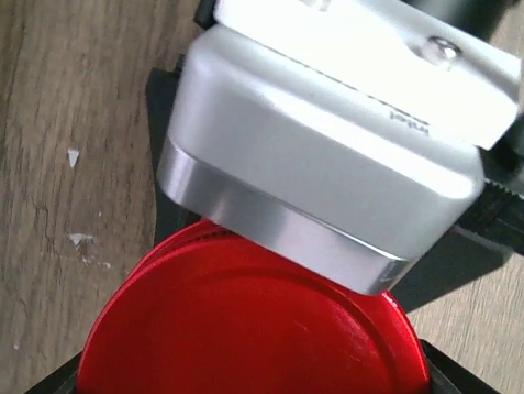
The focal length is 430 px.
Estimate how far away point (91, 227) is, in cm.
19.5
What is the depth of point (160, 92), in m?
0.12
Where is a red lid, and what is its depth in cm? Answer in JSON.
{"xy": [230, 361], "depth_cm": 7.5}
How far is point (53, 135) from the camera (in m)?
0.19
